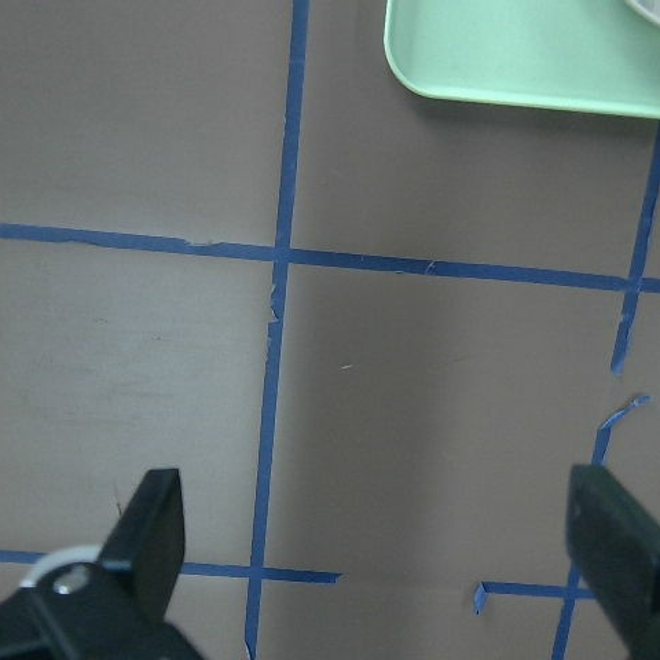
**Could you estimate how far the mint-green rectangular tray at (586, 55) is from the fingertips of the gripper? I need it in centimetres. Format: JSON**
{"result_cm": 35.5}

